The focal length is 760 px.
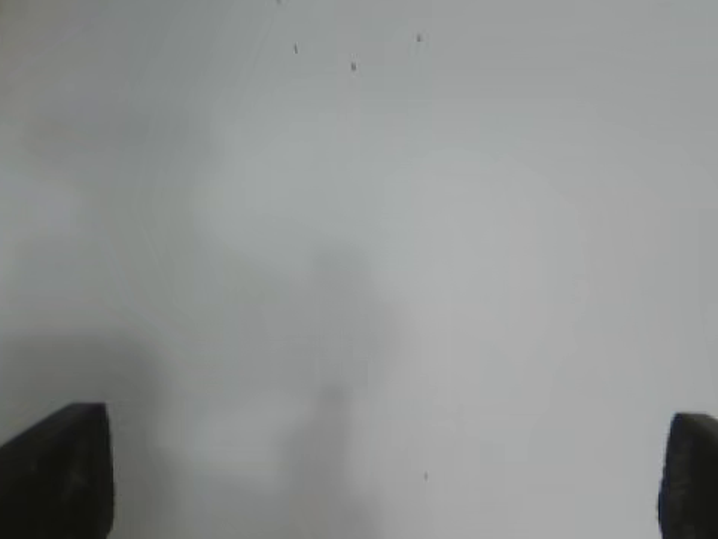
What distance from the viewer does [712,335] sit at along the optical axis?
1.048 ft

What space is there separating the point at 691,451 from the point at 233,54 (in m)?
0.332

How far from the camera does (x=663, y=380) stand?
1.031 ft

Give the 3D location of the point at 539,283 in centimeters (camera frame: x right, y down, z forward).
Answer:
(8.0, 0.6, 33.6)

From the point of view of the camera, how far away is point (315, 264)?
0.348 m

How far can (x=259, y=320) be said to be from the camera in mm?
341

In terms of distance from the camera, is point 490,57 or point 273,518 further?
point 490,57

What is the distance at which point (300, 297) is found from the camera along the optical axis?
34.3 cm

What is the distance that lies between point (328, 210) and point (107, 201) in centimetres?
10.5

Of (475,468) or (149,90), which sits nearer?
(475,468)

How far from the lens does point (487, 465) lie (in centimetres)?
30.8

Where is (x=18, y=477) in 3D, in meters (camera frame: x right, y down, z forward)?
(-0.041, 0.025, 0.095)

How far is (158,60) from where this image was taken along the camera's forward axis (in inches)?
15.50

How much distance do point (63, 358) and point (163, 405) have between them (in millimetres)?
51

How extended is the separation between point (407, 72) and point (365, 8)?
4.4 centimetres

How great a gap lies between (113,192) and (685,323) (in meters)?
0.267

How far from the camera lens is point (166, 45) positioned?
15.60 inches

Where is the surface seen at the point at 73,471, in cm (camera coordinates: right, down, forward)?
(-3.9, 2.8, 10.8)

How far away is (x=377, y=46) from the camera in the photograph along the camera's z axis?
38.6 cm

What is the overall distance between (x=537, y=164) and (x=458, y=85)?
0.057 m
